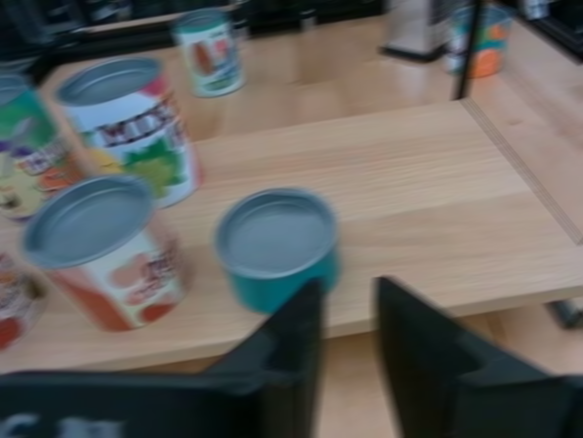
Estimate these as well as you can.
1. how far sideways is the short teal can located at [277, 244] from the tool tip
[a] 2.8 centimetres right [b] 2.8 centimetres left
b
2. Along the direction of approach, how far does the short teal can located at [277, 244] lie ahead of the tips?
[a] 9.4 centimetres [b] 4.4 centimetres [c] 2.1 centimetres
a
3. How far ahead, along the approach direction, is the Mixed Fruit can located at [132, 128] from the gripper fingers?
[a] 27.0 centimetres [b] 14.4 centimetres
b
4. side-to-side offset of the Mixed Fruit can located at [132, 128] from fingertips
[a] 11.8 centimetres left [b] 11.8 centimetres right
a
